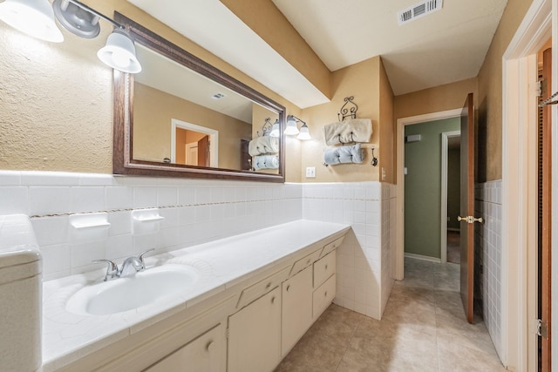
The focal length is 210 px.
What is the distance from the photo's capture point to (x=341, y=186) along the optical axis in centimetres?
215

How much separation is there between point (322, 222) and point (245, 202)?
94 centimetres

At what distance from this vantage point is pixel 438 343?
1648 millimetres

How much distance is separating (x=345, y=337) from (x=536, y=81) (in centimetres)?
220

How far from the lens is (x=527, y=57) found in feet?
4.41

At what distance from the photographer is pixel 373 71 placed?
6.61 ft

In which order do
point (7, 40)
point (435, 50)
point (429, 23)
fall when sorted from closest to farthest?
point (7, 40)
point (429, 23)
point (435, 50)

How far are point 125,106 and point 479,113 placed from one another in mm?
3025

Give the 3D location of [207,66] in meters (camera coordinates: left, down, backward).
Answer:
(0.47, -0.79, -1.42)

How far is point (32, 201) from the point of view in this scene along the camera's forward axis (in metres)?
0.80

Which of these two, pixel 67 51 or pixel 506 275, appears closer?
pixel 67 51

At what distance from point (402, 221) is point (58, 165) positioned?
10.6 feet

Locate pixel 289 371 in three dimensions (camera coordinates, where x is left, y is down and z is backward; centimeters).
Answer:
(-7, 121, -139)

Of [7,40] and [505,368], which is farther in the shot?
[505,368]

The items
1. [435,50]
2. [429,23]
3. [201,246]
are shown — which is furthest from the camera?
[435,50]

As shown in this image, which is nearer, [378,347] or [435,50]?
[378,347]

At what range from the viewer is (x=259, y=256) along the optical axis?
1129 mm

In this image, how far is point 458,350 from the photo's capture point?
5.18 ft

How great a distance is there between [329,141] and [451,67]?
4.81 ft

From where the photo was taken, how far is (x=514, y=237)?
1.37 metres

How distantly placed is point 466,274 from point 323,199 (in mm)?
1514

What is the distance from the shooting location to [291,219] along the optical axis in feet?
7.29

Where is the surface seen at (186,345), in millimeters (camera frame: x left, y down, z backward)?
(348, 599, -799)
